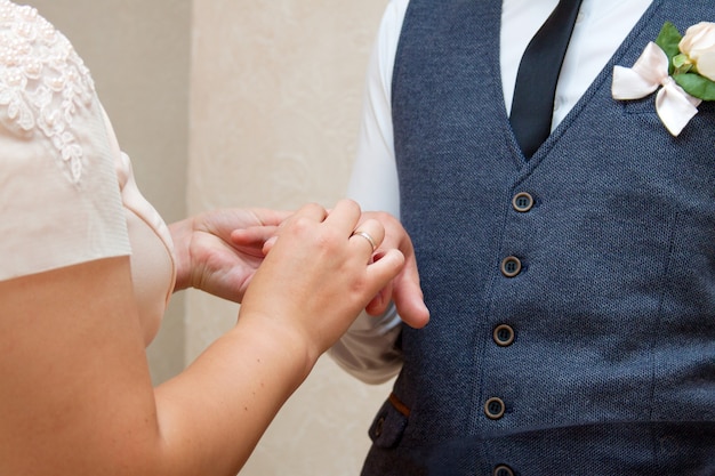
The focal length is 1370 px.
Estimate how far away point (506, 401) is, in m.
0.973
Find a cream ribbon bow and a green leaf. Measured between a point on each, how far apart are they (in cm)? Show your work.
Cream ribbon bow: pixel (649, 82), depth ≈ 95.5 cm
Green leaf: pixel (669, 42), depth ≈ 96.2 cm
Difference in the image plane ≈ 3.3 cm
Depth difference = 96.2 - 95.5 = 0.7 cm
Straight-line distance = √(difference in the image plane² + depth difference²) = √(3.3² + 0.7²) = 3.4 cm
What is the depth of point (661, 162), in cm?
94.2
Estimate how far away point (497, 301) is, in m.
0.979
